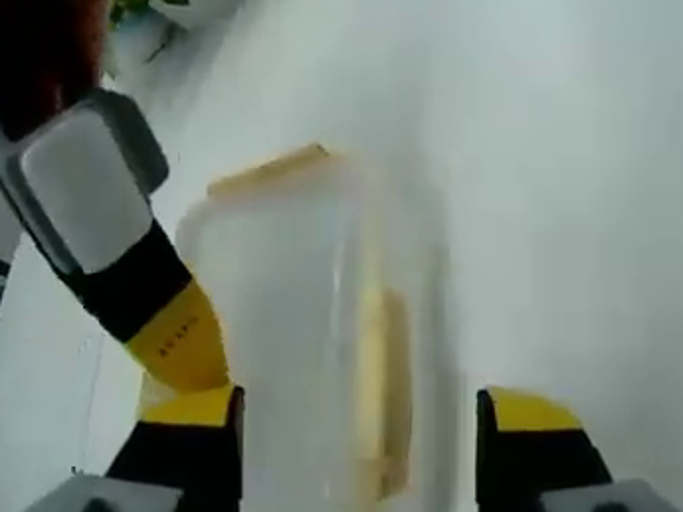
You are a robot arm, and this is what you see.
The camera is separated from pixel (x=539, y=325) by 15.7 centimeters.
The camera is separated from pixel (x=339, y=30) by 30.7 centimeters.
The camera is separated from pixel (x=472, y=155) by 20.2 centimeters.
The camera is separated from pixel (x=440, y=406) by 17.0 centimeters.
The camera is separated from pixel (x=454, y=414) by 16.5 centimeters.
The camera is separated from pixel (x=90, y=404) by 33.3 centimeters.
